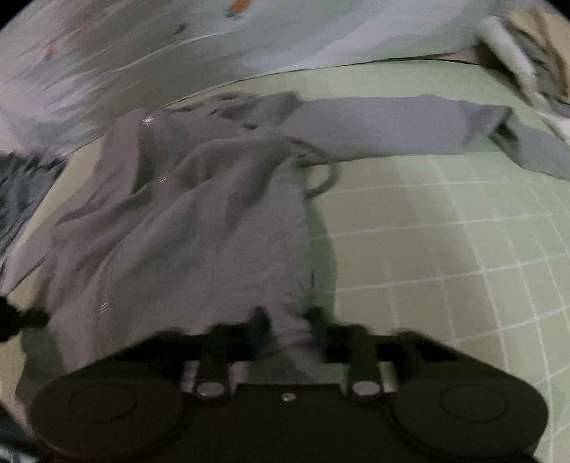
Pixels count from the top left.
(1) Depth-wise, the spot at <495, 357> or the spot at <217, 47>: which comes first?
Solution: spot at <495, 357>
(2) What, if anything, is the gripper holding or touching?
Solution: The gripper does not appear to be holding anything, although it is positioned over the grey fabric and any contact cannot be confirmed.
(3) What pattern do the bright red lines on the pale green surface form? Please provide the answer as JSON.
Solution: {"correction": "The lines on the pale green surface are whitish, not bright red.", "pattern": "grid"}
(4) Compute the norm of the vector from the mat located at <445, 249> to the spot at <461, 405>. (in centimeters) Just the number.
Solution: 20.6
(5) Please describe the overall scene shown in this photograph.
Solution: A crumpled grey garment or piece of fabric lies across a pale green surface marked with a whitish grid, with a long section extending toward the right. Pale, sheet-like material is visible along the top, and a beige item lies in the upper right corner. The black parts of a gripper occupy the bottom of the view.
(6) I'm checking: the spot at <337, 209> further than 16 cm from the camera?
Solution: Yes.
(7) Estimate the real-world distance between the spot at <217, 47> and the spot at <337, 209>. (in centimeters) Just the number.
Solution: 41.6
